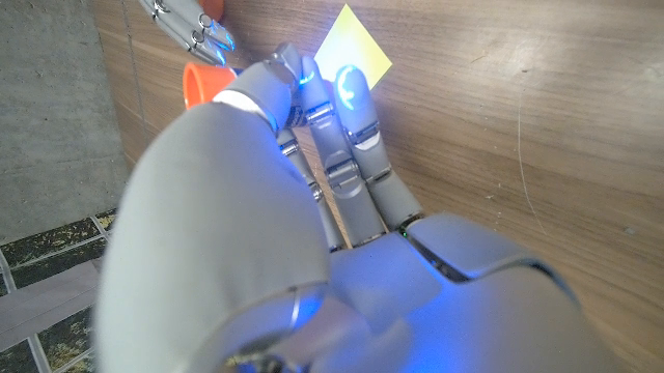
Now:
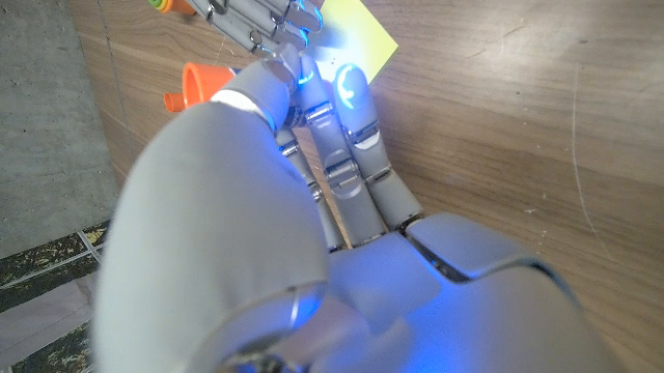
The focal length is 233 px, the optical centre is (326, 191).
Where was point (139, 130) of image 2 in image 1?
[155, 122]
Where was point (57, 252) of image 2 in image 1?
[72, 234]
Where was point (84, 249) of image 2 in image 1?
[97, 233]
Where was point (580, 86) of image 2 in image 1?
[523, 103]
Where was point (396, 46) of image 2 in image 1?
[391, 63]
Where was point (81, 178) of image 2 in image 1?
[95, 166]
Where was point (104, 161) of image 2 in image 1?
[117, 150]
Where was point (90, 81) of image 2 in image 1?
[107, 74]
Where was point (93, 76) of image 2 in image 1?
[111, 70]
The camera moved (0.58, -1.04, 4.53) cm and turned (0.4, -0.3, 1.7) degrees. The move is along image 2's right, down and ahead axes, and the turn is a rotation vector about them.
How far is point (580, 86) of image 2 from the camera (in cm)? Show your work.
In image 1: (523, 103)
Lens distortion: small, but non-square pixels can throw off triangulation
Depth by eye ≈ 13.0 cm
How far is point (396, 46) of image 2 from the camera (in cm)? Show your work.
In image 1: (391, 63)
Lens distortion: small, but non-square pixels can throw off triangulation
Depth by eye ≈ 17.6 cm
